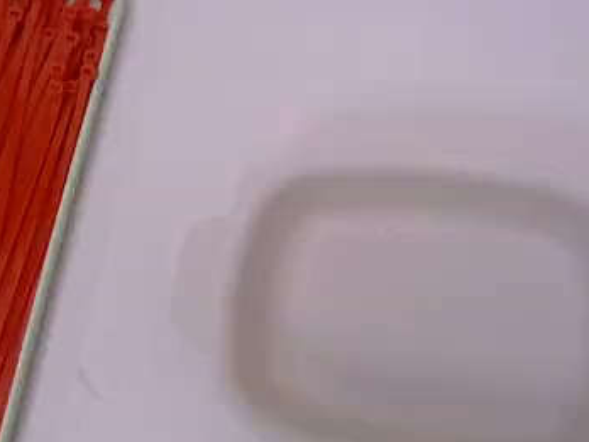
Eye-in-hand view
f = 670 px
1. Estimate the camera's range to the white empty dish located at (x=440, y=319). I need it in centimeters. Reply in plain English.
Somewhere near 33.1 centimetres.
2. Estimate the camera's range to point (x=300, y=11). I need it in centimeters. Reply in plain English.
Somewhere near 39.6 centimetres.
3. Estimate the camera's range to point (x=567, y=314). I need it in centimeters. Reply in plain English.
Somewhere near 32.3 centimetres.
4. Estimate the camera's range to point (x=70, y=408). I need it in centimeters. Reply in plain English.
Somewhere near 34.3 centimetres.
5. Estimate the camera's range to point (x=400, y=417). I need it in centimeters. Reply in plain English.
Somewhere near 32.0 centimetres.
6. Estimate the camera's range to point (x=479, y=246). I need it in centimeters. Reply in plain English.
Somewhere near 33.9 centimetres.
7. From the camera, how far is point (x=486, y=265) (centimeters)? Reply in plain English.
Approximately 33.6 centimetres.
